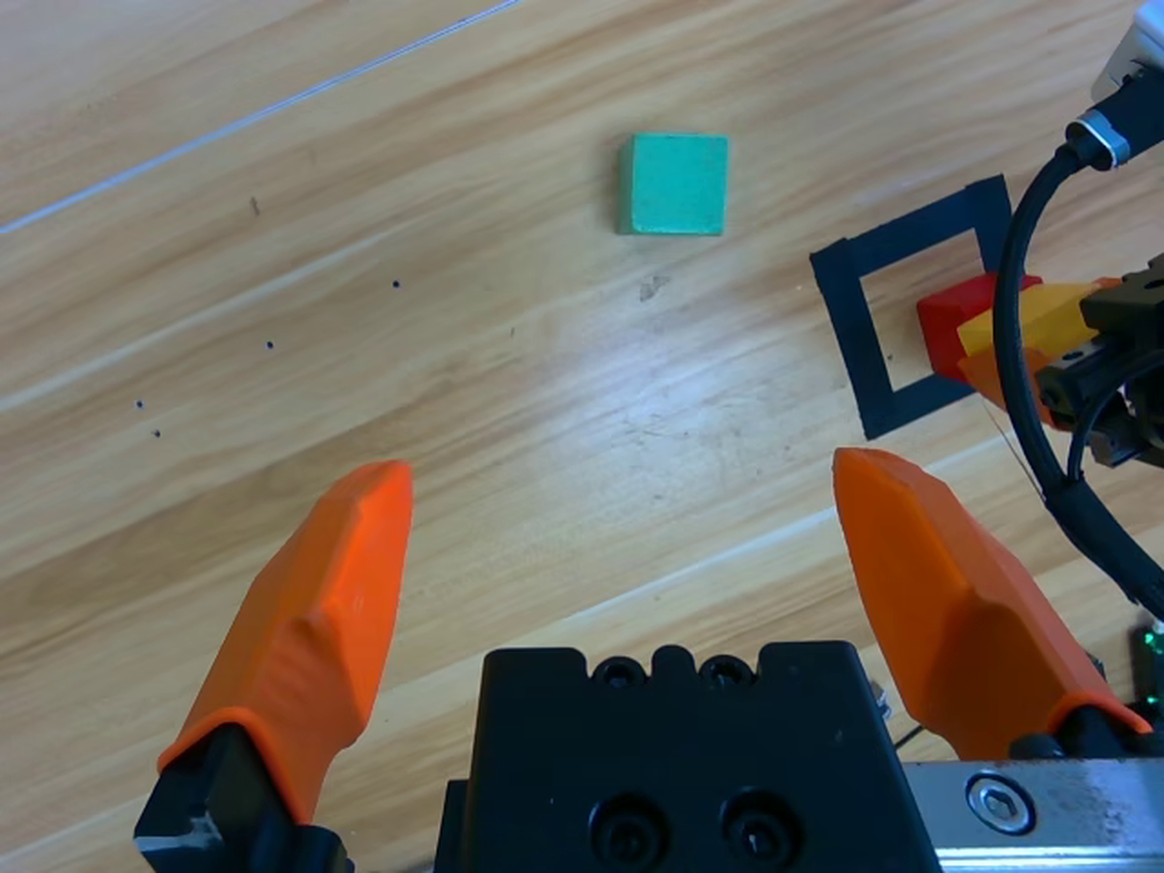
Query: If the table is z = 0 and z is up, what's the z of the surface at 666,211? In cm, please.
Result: 4
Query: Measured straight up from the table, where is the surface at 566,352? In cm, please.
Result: 0
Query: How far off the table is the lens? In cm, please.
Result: 35
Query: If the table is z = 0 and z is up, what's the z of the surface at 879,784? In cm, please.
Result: 30
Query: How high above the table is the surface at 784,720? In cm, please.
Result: 29
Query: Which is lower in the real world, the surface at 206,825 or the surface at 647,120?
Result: surface at 647,120
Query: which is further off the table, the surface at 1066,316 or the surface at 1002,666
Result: surface at 1002,666
